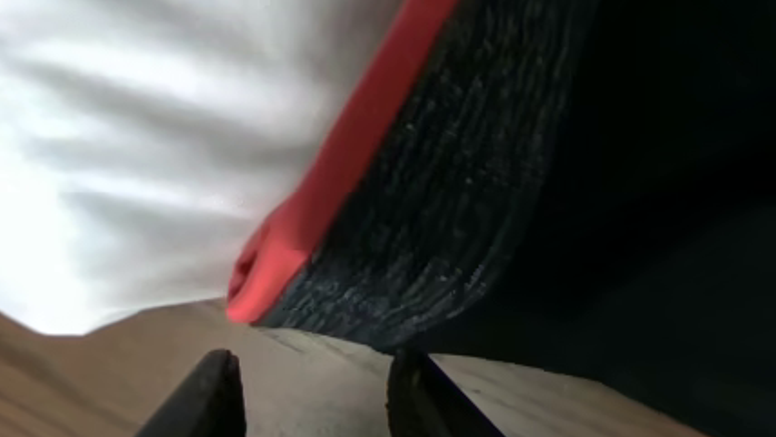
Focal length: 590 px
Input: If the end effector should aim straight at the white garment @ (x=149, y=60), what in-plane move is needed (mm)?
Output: Left 40 millimeters, up 33 millimeters
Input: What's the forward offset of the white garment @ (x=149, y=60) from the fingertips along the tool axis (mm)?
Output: 70 millimeters
